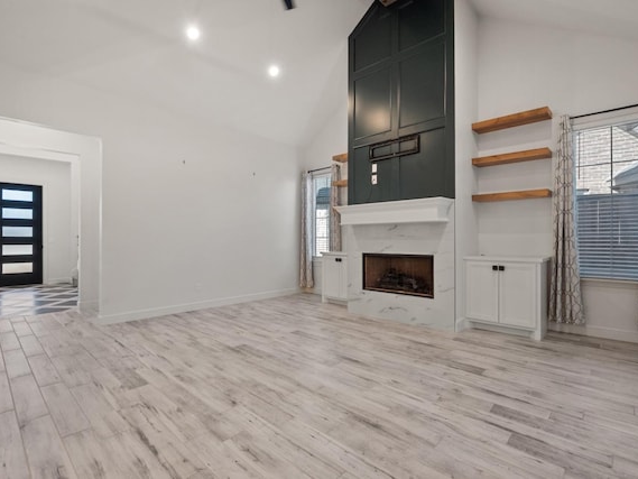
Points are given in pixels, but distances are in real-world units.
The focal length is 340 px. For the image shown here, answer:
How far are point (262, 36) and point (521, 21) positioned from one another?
3281 millimetres

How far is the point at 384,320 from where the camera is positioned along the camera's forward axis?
4.70m

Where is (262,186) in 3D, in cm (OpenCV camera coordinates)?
(-104, -97, 628)

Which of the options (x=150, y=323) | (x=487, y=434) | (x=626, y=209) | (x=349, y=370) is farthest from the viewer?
(x=150, y=323)

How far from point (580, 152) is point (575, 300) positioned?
1.70 m

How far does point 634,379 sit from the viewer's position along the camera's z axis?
2778 millimetres

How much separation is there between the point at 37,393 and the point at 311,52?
5143mm

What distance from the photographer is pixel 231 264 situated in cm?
579

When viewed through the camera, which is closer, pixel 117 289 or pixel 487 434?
pixel 487 434

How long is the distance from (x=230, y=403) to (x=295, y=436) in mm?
613

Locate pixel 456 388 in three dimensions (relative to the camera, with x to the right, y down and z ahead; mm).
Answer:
(1029, 1115, 2576)

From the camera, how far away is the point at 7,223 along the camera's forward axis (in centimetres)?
778

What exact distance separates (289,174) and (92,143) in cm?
346

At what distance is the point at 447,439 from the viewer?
1.94m

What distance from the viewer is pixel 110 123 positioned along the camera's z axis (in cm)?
446

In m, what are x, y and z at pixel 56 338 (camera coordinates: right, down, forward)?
(-3.03, 1.14, 3.86)

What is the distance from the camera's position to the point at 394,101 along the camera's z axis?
464 cm

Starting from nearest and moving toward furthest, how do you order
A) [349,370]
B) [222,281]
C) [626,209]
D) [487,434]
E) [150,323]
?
[487,434] < [349,370] < [626,209] < [150,323] < [222,281]

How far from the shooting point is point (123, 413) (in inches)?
86.0

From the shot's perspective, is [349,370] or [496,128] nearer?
[349,370]

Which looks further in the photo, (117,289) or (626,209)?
(117,289)

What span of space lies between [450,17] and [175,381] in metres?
4.88

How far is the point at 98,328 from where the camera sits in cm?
428
